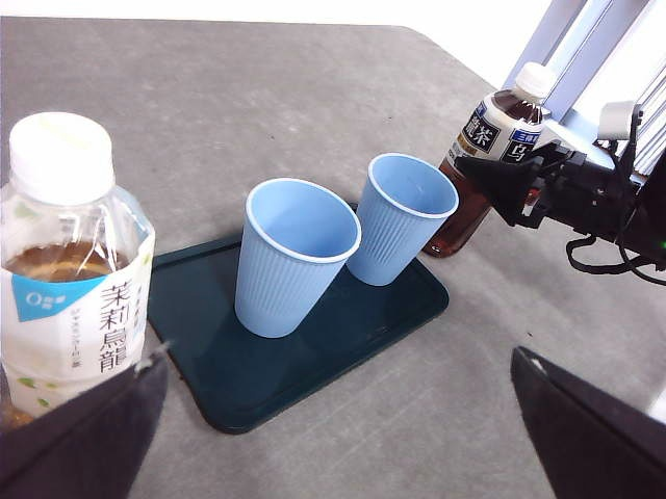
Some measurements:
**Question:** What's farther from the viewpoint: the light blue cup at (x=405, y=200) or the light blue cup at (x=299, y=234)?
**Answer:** The light blue cup at (x=405, y=200)

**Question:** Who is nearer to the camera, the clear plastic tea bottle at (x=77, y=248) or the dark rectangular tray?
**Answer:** The clear plastic tea bottle

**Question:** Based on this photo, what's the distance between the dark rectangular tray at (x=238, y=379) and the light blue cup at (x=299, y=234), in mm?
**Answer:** 120 mm

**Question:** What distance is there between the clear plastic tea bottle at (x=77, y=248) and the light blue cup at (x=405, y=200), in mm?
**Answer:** 326 mm

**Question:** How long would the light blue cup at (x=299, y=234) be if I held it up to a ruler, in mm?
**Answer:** 121 mm

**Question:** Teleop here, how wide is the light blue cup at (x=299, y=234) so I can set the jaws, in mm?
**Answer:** 73 mm

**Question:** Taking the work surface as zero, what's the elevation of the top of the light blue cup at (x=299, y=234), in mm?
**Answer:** 112 mm

